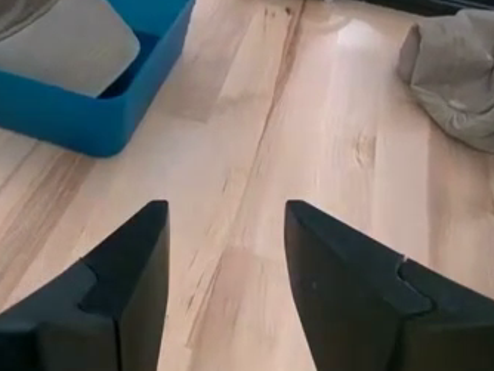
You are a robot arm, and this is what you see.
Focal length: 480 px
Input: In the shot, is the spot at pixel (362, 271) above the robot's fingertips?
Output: no
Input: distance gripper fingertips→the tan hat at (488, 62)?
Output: 0.405 m
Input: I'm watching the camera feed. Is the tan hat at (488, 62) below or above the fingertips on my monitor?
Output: above
